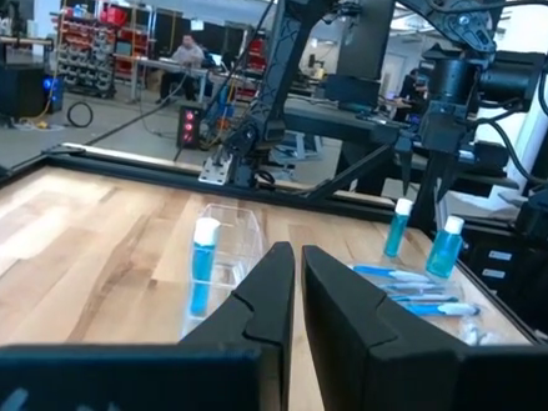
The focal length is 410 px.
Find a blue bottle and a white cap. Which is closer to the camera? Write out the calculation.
Blue bottle: pixel (447, 246), depth ≈ 58.0 cm
White cap: pixel (205, 234), depth ≈ 38.8 cm
Compare the depths: 38.8 < 58.0
Answer: white cap
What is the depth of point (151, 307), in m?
0.41
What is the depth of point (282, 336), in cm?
6.2
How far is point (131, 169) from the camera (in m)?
0.74
